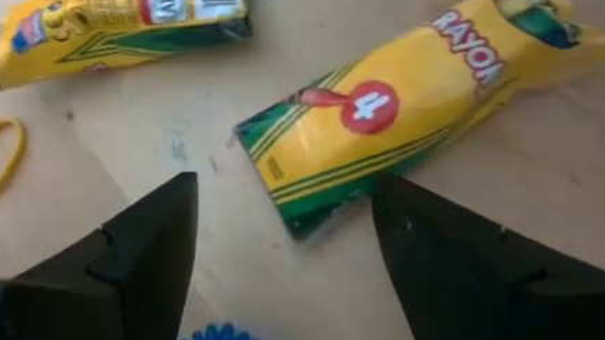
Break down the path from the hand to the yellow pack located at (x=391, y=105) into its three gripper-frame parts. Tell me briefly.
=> Move the gripper 0.027 metres right, 0.018 metres up and 0.010 metres forward.
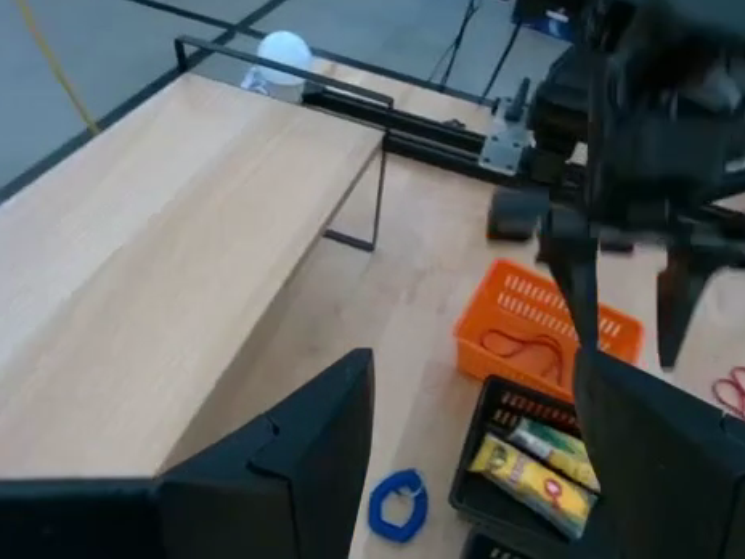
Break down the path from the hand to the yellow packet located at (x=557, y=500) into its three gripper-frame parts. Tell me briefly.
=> Move the gripper 0.089 metres right, 0.235 metres down and 0.210 metres forward.
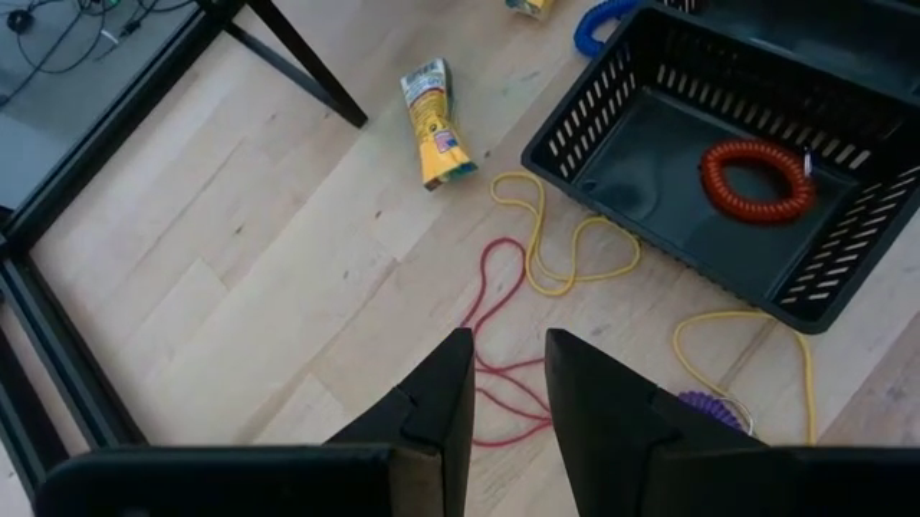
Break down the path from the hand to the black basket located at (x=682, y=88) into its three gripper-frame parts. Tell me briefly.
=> Move the gripper 0.117 metres right, 0.059 metres up and 0.193 metres forward.
